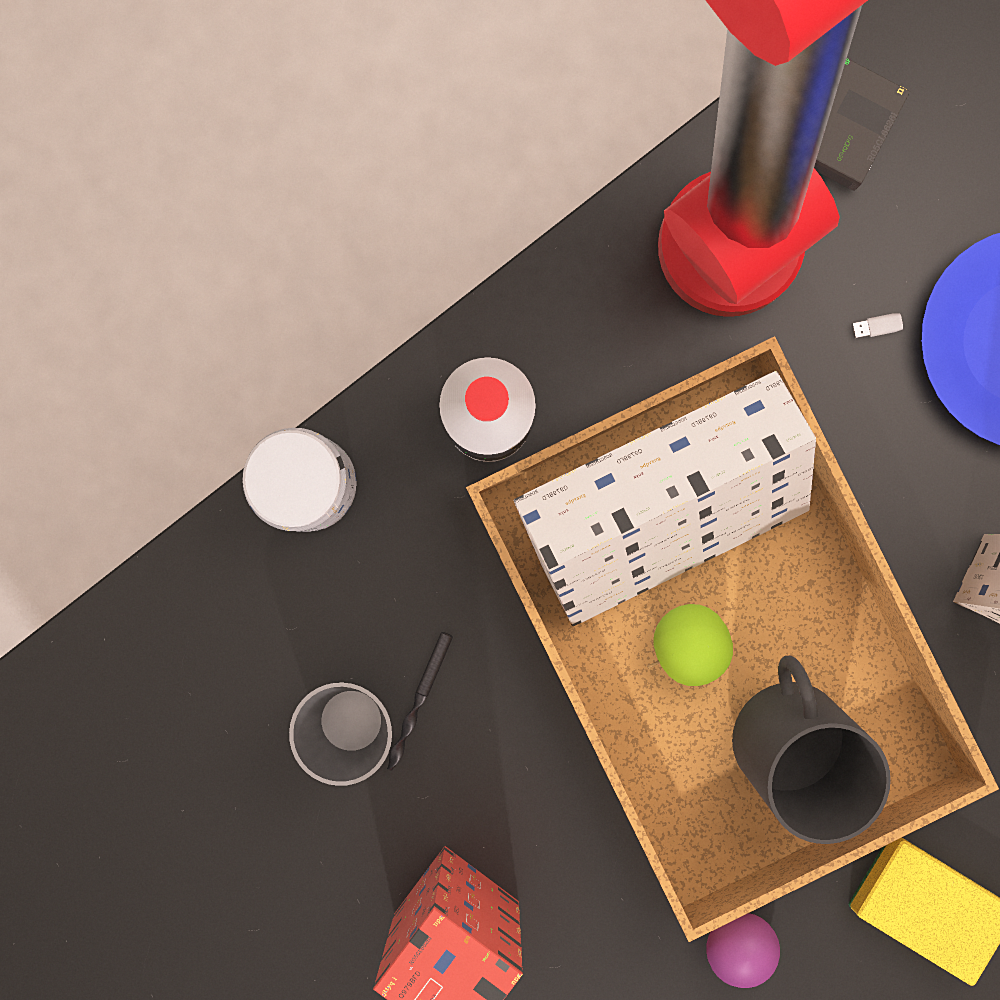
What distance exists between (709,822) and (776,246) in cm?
45.9

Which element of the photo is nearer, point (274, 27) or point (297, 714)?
point (297, 714)

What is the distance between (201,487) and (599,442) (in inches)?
41.92

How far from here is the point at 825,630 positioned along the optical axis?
50.56 inches

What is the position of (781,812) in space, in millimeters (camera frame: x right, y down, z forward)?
(208, 231, 1192)

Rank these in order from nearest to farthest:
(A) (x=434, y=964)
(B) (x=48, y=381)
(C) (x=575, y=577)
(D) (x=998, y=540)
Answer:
(A) (x=434, y=964)
(C) (x=575, y=577)
(D) (x=998, y=540)
(B) (x=48, y=381)

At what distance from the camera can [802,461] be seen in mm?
1151

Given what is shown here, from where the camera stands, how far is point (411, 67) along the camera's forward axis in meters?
2.244

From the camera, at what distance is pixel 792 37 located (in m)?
0.727

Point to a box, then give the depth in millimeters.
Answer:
(672, 498), 1122 millimeters

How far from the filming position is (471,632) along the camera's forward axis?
1.287 meters

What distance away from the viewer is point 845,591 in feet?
4.216

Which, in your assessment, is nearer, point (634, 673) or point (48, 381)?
point (634, 673)

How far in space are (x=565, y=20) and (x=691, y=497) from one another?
130.9 cm

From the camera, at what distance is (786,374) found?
3.992 ft

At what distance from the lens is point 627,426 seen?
128.8 cm

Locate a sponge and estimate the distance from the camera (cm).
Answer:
(930, 909), 124.6 cm

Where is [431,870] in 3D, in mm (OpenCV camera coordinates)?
(-53, 287, 1246)

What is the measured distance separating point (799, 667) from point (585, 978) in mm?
319
